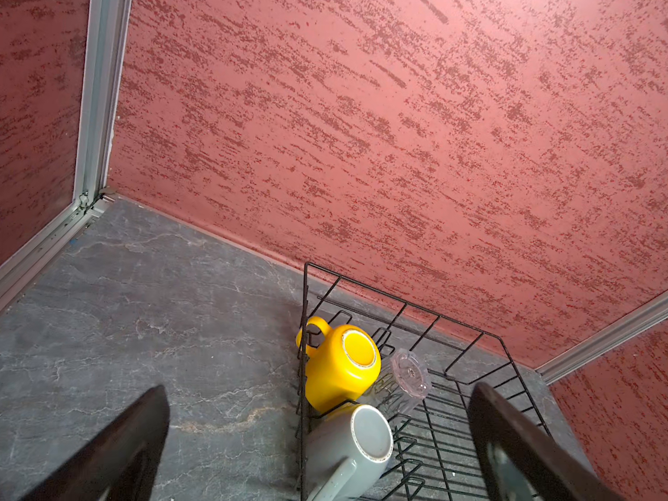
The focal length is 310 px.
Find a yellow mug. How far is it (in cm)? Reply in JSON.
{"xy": [343, 364], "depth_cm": 37.8}
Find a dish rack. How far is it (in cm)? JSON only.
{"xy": [434, 469], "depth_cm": 48.1}
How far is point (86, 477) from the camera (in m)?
0.062
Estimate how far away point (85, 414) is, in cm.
31.9
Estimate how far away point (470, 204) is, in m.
0.565
